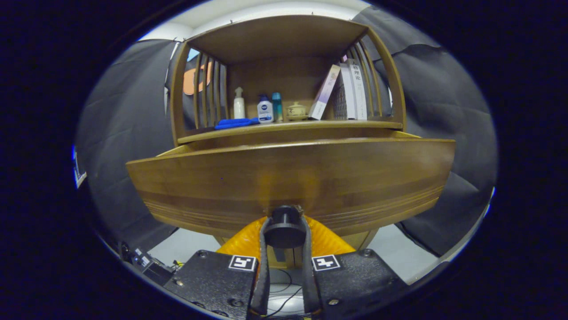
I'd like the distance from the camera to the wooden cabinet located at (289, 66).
Approximately 52.0 cm.
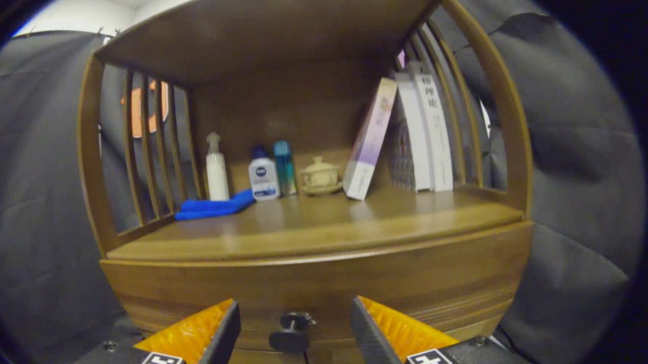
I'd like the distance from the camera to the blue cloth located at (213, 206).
Approximately 43.5 cm.
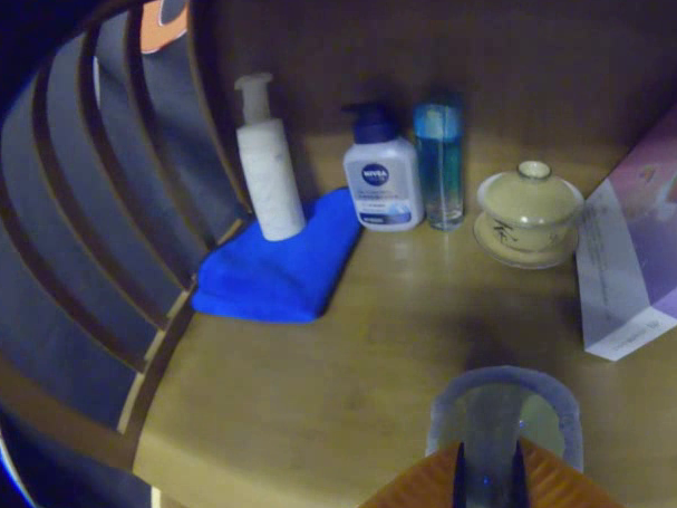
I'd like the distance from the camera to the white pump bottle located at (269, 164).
Approximately 31.2 cm.
